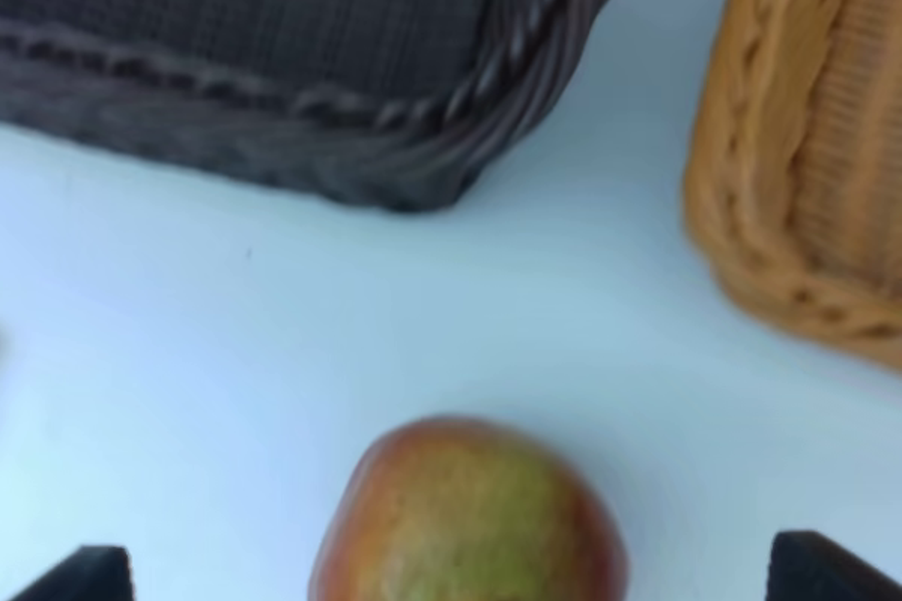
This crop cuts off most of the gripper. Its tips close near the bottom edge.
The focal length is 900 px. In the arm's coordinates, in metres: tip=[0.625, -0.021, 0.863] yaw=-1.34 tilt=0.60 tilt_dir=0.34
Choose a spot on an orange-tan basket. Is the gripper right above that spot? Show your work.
Orange-tan basket: at (793, 178)
Where the gripper would land: (467, 572)
Gap right in the picture ≈ 0.093 m
Gap up in the picture ≈ 0.108 m
Picture right, in the arm's axes = (cos(yaw), sin(yaw)) = (cos(-1.34), sin(-1.34)) = (0.229, -0.973)
Picture up, in the arm's axes = (-sin(yaw), cos(yaw)) = (0.973, 0.229)
Move = gap right · picture right + gap up · picture up = 0.093 · (0.229, -0.973) + 0.108 · (0.973, 0.229) = (0.126, -0.066) m
Goal = tip + move = (0.625, -0.021) + (0.126, -0.066) = (0.751, -0.087) m
Distance to move = √(0.126² + (-0.066)²) = 0.142 m
Lined up (within 0.02 m)? 0.142 ≥ 0.02, so no
